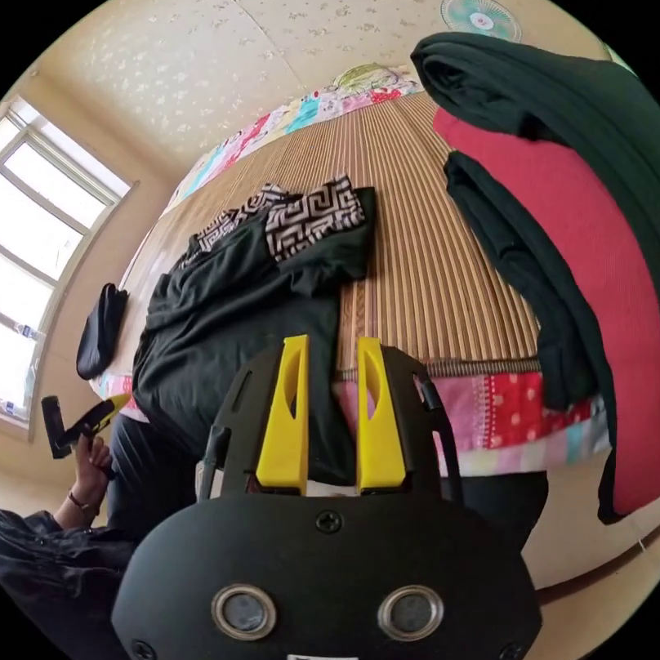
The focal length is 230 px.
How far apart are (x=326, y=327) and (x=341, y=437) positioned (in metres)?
0.128

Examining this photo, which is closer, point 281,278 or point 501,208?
point 501,208

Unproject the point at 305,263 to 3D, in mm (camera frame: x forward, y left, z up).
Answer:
(310, 33, 92)

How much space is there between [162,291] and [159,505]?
0.573 meters

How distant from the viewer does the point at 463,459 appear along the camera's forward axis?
0.184 m

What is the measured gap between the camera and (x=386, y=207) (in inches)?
13.18

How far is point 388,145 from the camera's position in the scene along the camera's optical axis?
0.434 meters

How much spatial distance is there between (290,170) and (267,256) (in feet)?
1.338

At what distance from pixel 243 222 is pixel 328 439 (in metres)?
0.449

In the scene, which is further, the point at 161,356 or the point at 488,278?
the point at 161,356

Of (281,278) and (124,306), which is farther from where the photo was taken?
(124,306)

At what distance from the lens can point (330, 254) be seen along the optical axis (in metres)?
0.291

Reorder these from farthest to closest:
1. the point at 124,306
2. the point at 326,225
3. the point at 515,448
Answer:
the point at 124,306, the point at 326,225, the point at 515,448

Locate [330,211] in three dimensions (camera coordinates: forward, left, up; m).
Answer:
(0.336, -0.001, 0.185)

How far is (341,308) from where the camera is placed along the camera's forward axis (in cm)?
28.7

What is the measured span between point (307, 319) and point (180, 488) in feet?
2.035

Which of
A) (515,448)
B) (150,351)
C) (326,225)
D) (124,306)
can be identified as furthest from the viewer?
(124,306)

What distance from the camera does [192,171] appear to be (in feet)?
4.717

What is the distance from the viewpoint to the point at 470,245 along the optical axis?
248 millimetres

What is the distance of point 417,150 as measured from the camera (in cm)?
38.2

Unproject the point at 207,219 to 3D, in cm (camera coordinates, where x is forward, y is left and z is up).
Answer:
(67.7, 41.6, 38.5)

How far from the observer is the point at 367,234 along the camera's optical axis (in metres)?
0.306

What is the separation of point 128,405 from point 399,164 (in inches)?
36.13
